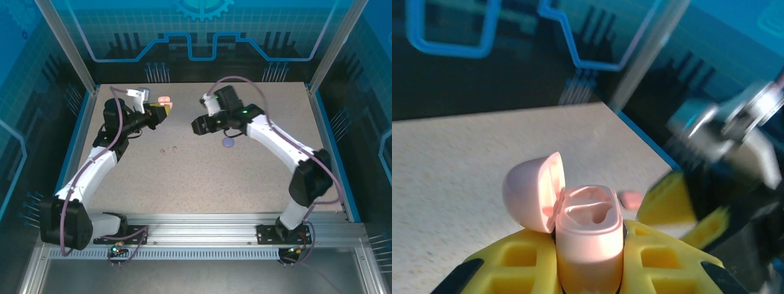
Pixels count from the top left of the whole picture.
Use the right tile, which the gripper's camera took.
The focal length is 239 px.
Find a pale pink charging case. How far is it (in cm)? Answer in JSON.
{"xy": [589, 235], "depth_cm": 6.5}
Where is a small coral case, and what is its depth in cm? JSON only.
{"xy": [630, 197], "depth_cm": 54.9}
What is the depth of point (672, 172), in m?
0.243
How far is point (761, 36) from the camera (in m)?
0.619
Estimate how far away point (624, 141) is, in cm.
76.5
